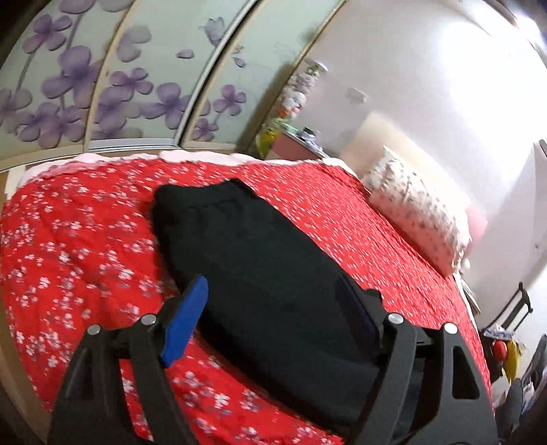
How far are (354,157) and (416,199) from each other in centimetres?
77.5

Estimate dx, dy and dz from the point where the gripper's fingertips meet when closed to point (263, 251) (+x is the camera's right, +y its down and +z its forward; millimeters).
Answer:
(-12, -2, 117)

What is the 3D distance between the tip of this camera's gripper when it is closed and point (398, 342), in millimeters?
88

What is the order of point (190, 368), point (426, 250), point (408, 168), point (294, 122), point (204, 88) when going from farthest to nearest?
point (294, 122) > point (204, 88) > point (408, 168) > point (426, 250) > point (190, 368)

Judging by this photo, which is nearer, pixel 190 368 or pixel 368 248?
pixel 190 368

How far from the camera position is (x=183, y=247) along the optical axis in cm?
19.0

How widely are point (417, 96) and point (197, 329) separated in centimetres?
208.0

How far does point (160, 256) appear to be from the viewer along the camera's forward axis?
0.616 feet

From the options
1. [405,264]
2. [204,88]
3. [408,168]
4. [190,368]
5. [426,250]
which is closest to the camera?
[190,368]

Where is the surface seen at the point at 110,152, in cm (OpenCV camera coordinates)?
(-98.7, -43.5, 93.7)

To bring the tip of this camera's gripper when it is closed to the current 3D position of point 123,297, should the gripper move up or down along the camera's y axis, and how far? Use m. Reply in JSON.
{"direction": "down", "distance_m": 0.024}

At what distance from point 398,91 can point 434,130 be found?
0.45 meters

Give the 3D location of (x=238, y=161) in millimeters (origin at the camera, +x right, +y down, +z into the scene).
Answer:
(-89, -160, 518)

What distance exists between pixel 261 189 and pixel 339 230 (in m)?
0.24

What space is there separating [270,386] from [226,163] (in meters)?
0.45

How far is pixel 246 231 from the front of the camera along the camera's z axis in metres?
0.26

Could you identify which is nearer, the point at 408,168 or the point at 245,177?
the point at 245,177

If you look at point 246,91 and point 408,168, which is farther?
point 246,91

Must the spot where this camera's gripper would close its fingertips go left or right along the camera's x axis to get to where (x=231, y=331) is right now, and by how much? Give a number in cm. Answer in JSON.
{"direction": "left", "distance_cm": 3.2}

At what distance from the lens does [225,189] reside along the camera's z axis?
1.000 ft

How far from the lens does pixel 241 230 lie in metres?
0.26

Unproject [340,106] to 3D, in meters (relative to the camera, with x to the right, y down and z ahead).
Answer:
(0.603, -1.048, 1.599)

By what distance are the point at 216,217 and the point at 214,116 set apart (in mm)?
1532

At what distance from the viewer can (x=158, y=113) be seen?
1.08 metres

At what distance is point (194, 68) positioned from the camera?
101.0cm

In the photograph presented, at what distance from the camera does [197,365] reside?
12.7 centimetres

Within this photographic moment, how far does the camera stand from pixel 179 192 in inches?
9.34
